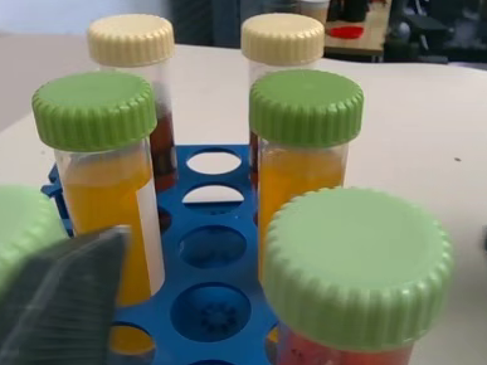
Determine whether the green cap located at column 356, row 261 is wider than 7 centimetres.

No.

